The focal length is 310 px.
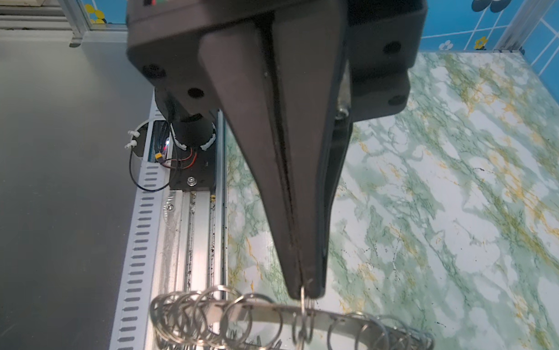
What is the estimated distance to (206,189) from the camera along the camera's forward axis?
19.08 inches

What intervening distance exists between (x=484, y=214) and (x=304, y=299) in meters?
0.506

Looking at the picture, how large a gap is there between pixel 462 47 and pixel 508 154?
38.3 cm

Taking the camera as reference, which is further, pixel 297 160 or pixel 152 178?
pixel 152 178

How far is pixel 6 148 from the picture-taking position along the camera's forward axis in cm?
50.9

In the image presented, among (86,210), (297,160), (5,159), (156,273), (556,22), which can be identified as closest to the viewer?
(297,160)

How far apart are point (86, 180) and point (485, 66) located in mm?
836

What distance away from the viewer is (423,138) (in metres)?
0.574

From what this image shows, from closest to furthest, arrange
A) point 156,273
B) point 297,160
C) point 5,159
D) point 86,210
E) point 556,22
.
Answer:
point 297,160
point 156,273
point 86,210
point 5,159
point 556,22

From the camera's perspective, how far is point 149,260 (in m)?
0.416

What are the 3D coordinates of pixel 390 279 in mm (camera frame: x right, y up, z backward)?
(157, -139, -417)

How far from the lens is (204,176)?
0.493 m

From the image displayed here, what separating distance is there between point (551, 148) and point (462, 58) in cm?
27.2

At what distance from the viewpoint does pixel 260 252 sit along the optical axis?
431 millimetres

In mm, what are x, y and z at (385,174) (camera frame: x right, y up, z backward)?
(182, -1, -521)

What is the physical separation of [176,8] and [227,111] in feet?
0.128

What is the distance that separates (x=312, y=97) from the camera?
0.311 ft

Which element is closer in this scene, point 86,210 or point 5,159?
point 86,210

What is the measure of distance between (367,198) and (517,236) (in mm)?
239

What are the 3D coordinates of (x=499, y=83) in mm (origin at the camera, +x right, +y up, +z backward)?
(486, 186, -678)

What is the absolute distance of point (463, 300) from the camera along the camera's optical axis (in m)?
0.404

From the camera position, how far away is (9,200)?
456mm

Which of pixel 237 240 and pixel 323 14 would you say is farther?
pixel 237 240
